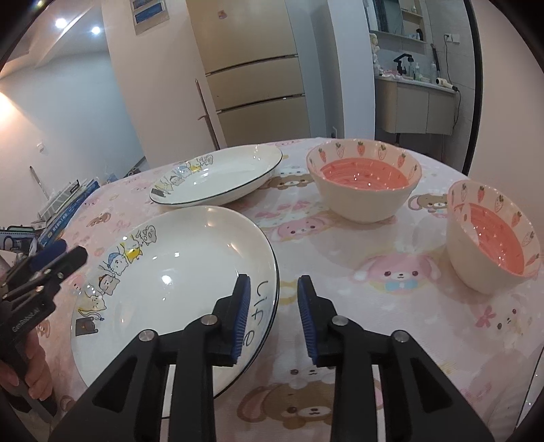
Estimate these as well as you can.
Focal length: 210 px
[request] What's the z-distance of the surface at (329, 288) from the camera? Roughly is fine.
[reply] Around 161 mm
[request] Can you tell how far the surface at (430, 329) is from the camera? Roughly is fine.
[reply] Around 110 mm
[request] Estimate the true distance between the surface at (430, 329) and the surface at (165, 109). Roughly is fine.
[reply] Around 1909 mm
